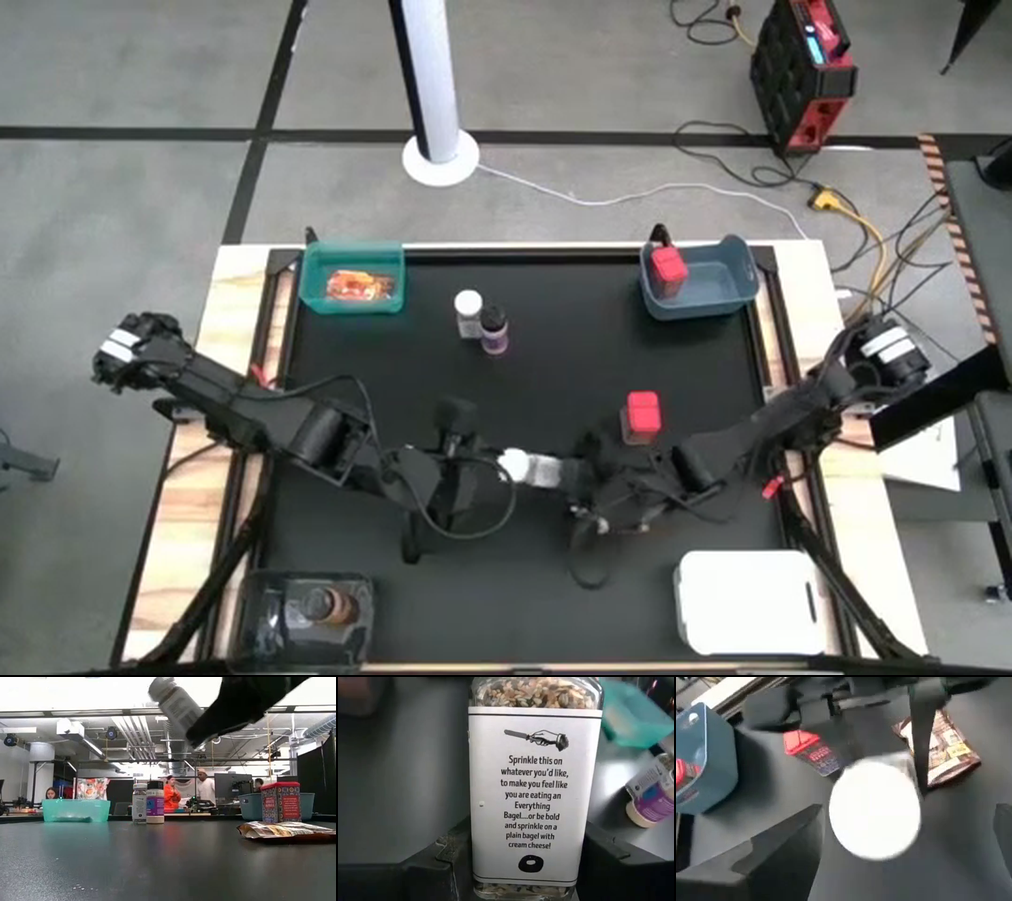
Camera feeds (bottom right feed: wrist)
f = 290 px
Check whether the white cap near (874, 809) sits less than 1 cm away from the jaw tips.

no

